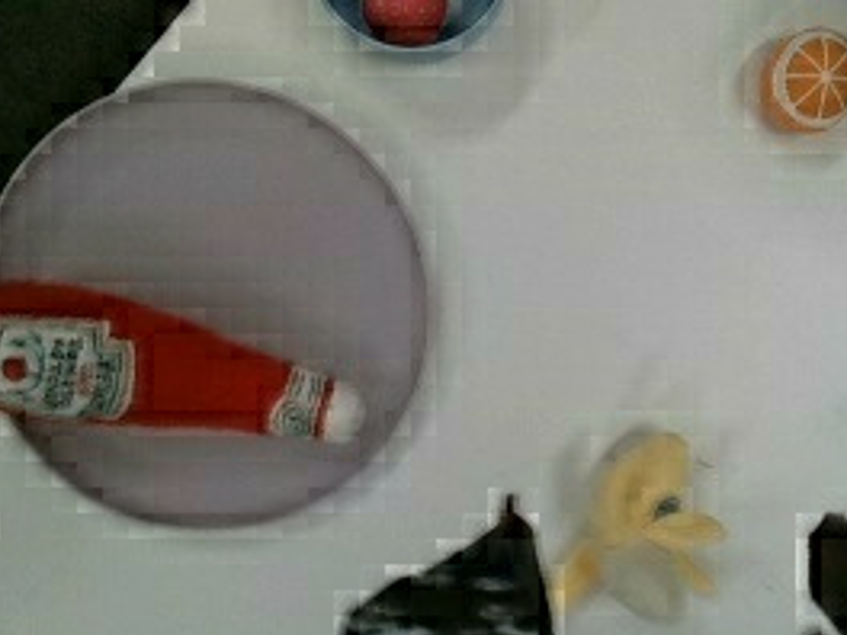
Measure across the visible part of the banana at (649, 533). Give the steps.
True span ≈ 10.1 cm
Endpoints: (622, 600), (689, 440)
Span in pixels = √((689 - 622)² + (600 - 440)²) = 173 px
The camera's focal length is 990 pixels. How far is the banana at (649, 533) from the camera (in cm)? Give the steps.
Depth = focal length · true span / span in pixels = 990 · 10.1 / 173 = 57.8 cm
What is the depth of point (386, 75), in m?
0.585
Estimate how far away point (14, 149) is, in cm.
128.5
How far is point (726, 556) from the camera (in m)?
0.574
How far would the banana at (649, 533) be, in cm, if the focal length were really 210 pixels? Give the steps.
Depth = focal length · true span / span in pixels = 210 · 10.1 / 173 = 12.3 cm
